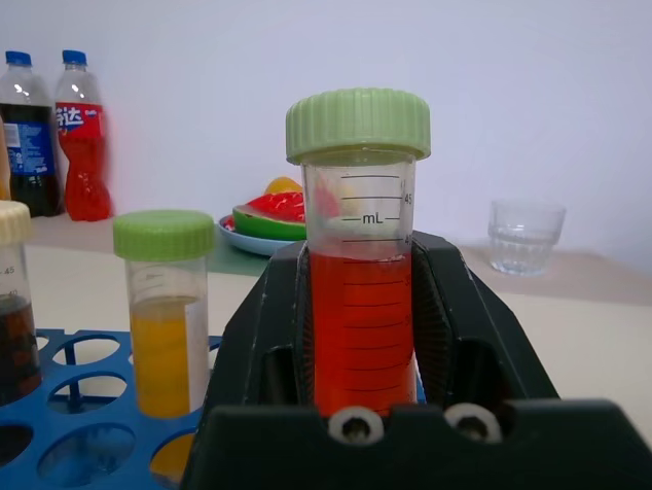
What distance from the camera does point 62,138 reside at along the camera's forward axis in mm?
611

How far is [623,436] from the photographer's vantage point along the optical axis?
0.053 meters

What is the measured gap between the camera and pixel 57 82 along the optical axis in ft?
2.067

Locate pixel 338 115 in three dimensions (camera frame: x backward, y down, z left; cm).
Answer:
(-7.7, -2.4, -0.2)

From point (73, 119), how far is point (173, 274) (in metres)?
0.606

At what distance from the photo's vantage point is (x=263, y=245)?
1.537ft

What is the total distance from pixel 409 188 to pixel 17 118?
731 mm

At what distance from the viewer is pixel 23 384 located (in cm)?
15.2

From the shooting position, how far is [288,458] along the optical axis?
0.170 ft

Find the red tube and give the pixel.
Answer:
(361,308)

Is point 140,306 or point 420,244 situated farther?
point 140,306

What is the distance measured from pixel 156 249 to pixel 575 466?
0.122m

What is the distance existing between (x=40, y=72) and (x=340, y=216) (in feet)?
2.458

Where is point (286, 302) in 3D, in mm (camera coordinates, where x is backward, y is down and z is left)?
(-74, 10, 7)

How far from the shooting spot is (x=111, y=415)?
0.146 metres

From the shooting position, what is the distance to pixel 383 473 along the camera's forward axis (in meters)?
0.050

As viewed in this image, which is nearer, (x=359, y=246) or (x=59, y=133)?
(x=359, y=246)

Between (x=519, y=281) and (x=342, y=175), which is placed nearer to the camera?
(x=342, y=175)
